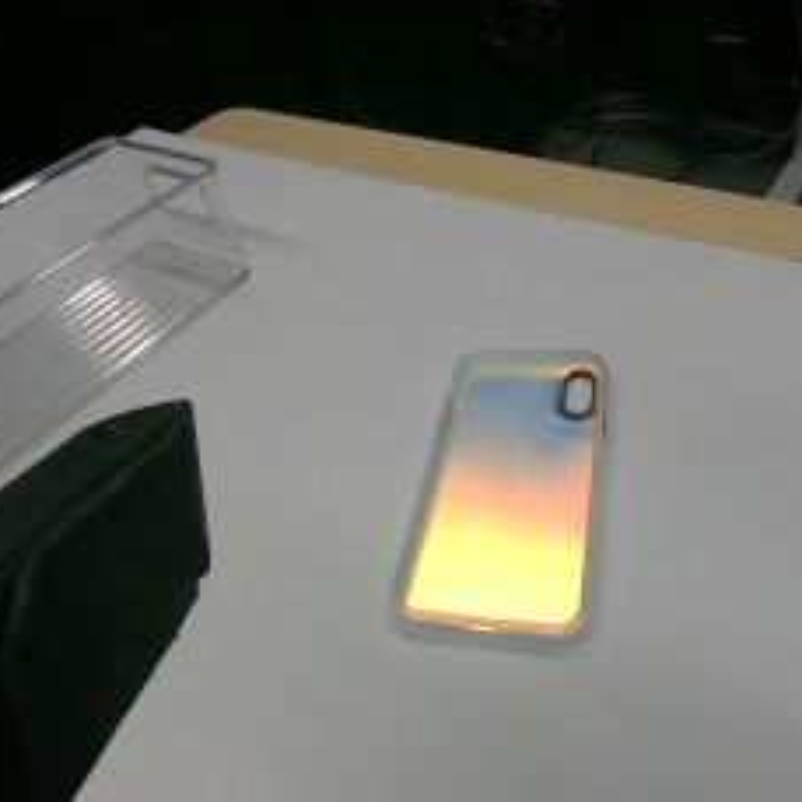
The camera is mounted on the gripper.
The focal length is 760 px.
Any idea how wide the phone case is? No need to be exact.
~3 in.

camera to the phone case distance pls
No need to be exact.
~12 in.

